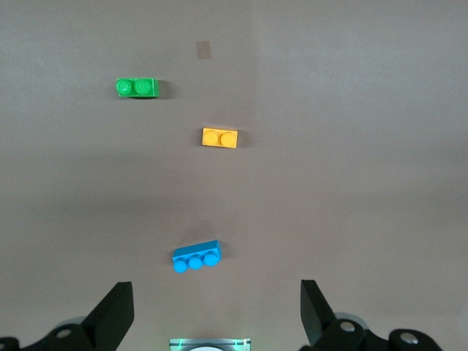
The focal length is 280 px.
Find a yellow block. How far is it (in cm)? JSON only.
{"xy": [219, 138], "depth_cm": 51.9}
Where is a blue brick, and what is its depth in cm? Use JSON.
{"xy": [197, 258], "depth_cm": 56.6}
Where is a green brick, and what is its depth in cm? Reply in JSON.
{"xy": [137, 88], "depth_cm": 48.0}
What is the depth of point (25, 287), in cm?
62.7
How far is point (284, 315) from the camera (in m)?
0.666
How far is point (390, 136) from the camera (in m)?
0.562
